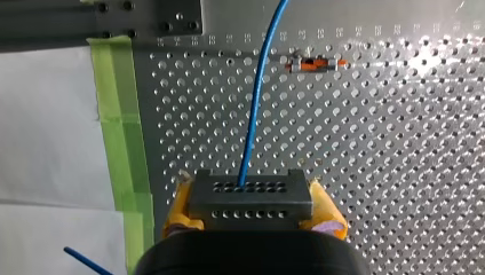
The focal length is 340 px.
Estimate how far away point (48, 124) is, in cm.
43.6
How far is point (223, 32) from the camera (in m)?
0.39
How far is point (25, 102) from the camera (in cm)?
43.1
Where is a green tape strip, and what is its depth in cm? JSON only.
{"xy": [111, 54], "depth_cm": 40.3}
